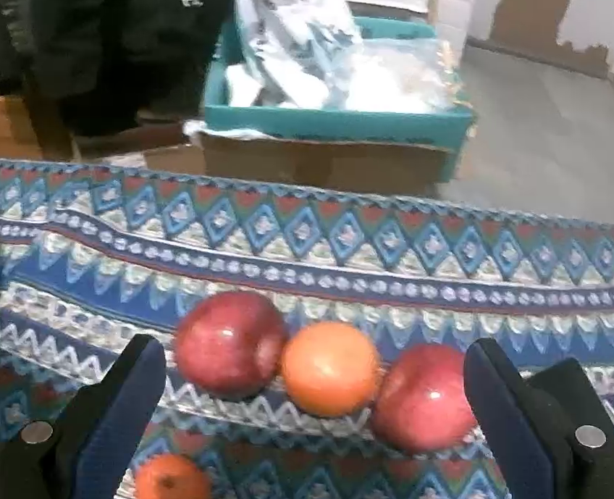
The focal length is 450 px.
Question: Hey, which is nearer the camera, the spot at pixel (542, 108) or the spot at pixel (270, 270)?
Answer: spot at pixel (270, 270)

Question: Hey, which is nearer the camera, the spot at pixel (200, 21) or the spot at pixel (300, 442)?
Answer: spot at pixel (300, 442)

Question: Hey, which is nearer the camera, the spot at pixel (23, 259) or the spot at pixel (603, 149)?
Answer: spot at pixel (23, 259)

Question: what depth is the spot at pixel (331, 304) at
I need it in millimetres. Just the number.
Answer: 344

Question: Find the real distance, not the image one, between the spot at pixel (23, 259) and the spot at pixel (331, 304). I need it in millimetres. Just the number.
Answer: 252

